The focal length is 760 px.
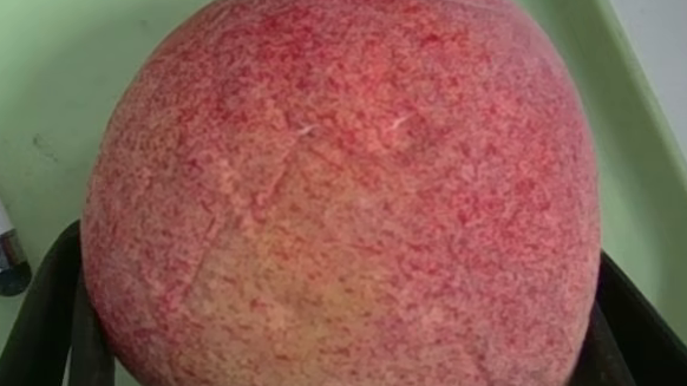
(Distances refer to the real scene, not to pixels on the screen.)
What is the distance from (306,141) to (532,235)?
28 mm

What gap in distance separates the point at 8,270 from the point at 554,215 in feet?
0.303

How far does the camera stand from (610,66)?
16.8 cm

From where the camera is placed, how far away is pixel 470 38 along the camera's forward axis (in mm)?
92

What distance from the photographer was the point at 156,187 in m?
0.090

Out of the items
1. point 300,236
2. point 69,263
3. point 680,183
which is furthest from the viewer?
point 680,183

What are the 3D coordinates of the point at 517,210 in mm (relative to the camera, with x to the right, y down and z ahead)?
(19, 2, 89)

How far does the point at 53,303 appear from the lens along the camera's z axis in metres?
0.103

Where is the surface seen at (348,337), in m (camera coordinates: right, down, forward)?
(0.000, 0.016, 0.085)

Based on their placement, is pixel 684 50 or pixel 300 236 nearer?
pixel 300 236

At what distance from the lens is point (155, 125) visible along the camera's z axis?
93 mm

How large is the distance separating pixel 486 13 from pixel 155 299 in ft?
0.174

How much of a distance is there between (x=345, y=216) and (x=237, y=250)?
13mm

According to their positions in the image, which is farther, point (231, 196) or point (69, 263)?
point (69, 263)

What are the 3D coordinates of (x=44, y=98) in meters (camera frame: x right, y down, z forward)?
(-0.056, -0.017, 0.138)

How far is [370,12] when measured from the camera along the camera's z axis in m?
0.093

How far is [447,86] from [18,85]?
0.283 ft

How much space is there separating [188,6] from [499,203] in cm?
8.4

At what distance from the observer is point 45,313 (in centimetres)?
10.0

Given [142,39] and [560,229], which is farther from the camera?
[142,39]

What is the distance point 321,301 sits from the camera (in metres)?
0.085

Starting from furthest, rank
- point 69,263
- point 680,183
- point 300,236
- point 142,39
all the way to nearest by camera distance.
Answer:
point 680,183, point 142,39, point 69,263, point 300,236

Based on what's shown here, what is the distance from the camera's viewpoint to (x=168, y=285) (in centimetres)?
8.8
